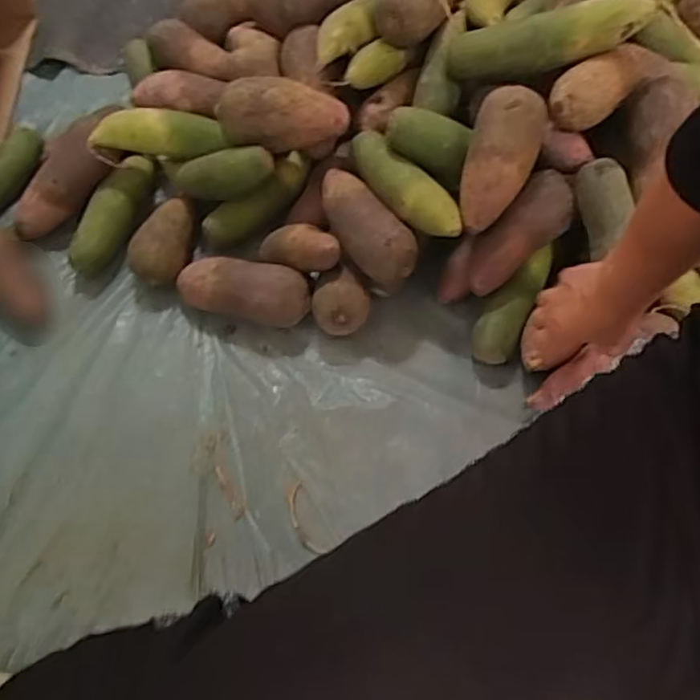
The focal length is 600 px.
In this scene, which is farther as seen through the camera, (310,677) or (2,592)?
(2,592)

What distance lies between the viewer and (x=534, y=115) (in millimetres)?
629

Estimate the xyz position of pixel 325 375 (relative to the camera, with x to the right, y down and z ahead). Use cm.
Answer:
(-2.8, 2.9, 70.2)

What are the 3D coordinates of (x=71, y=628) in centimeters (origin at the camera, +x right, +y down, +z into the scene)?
(-25.8, 25.9, 55.9)

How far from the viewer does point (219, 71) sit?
2.743 ft

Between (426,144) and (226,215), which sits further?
(226,215)

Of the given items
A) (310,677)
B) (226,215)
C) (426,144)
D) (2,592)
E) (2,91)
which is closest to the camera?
(310,677)

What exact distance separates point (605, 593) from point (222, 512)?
442 millimetres

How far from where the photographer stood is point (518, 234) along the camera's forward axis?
2.187ft

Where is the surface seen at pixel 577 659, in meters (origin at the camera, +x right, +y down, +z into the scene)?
(0.092, 0.126, 0.245)

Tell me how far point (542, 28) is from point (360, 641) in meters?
0.644

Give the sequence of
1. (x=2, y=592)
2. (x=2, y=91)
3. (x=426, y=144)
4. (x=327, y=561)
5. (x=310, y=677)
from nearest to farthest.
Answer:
1. (x=310, y=677)
2. (x=327, y=561)
3. (x=2, y=592)
4. (x=426, y=144)
5. (x=2, y=91)

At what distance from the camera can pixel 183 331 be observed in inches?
28.77

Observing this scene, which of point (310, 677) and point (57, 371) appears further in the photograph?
point (57, 371)

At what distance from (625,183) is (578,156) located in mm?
63

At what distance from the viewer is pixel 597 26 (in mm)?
630

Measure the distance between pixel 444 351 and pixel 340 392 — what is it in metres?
0.136

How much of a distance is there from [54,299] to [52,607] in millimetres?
368

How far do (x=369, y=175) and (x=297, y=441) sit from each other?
1.065 ft

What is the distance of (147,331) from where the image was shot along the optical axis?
729 mm

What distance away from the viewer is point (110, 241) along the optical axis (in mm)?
756

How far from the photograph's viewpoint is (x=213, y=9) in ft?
3.061

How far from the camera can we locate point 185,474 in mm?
645
